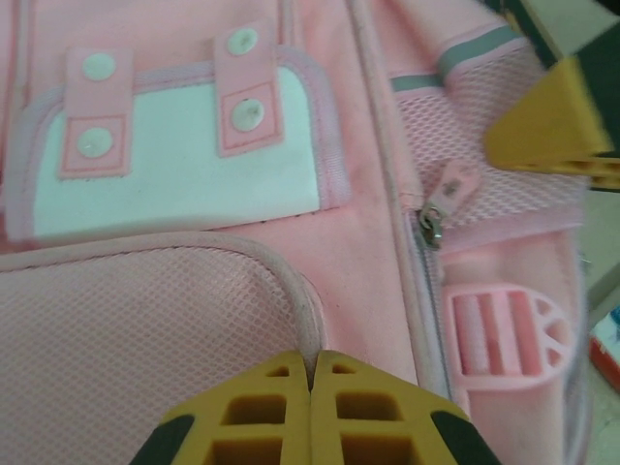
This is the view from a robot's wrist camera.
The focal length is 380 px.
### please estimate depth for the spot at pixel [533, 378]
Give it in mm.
Approx. 125 millimetres.

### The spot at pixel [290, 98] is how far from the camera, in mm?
Approx. 146 millimetres.

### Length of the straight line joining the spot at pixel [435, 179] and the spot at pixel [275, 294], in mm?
Approx. 77 millimetres.

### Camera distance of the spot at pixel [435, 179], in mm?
Approx. 144 millimetres.

